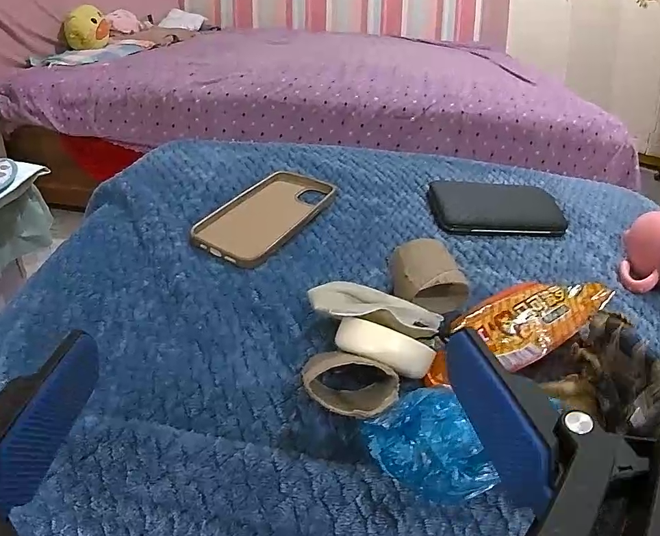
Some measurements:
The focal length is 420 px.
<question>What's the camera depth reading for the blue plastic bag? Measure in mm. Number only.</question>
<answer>175</answer>
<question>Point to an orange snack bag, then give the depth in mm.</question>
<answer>(530,322), 275 mm</answer>
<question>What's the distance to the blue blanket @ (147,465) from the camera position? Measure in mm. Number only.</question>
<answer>187</answer>
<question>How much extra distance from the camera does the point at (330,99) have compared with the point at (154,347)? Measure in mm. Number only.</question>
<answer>734</answer>
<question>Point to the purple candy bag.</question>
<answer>Not in view</answer>
